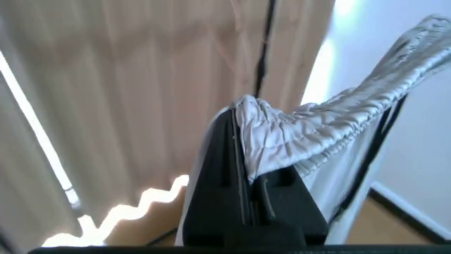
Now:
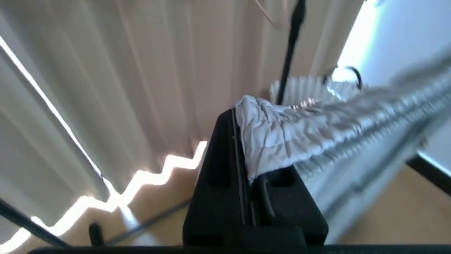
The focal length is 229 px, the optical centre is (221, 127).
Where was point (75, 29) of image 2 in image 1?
[75, 74]
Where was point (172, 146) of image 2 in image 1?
[150, 180]
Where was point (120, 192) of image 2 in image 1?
[97, 227]
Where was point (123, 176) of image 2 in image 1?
[101, 209]
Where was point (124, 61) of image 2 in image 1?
[114, 100]
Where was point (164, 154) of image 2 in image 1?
[143, 187]
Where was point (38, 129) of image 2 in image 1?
[24, 161]
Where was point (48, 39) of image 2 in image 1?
[50, 81]
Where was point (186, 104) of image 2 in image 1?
[167, 139]
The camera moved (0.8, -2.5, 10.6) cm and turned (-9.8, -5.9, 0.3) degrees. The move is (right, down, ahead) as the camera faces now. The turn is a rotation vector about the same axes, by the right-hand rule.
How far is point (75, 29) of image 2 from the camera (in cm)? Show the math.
Same point in image 1: (75, 74)
Lens distortion: small
Without the rotation = (75, 74) rotated by (9.8, 5.9, -0.3) degrees = (99, 36)
Parallax in x = 99 − 75 = 24 px
Pixels from centre = 99 − 221 = -122 px
Depth = (focal length × move right − pixels from centre × move ahead) / parallax = (229 × 0.8 − (-122) × 10.6) / 24 = (183.2 − (-1293.2)) / 24 = 1476.4 / 24 = 61.5 cm
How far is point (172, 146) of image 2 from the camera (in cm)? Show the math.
Same point in image 1: (150, 180)
Lens distortion: small
Without the rotation = (150, 180) rotated by (9.8, 5.9, -0.3) degrees = (177, 139)
Parallax in y = 139 − 146 = -7 px, too small to triangulate
Depth by eye ≈ 103.1 cm
